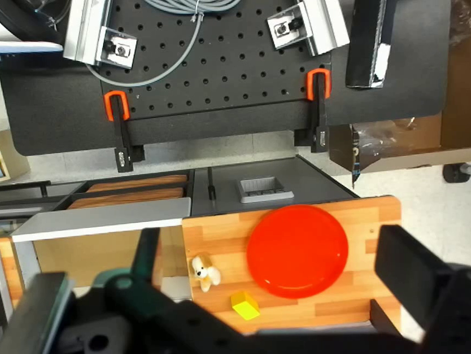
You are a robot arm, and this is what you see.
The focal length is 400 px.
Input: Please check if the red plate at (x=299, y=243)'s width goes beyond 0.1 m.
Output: yes
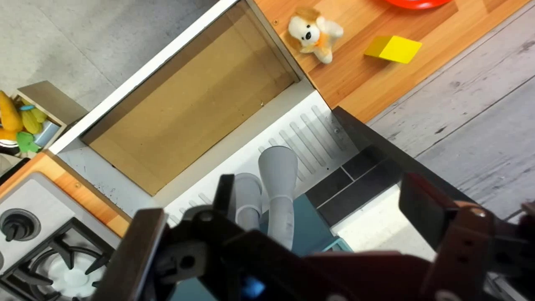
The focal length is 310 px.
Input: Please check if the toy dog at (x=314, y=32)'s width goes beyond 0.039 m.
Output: yes
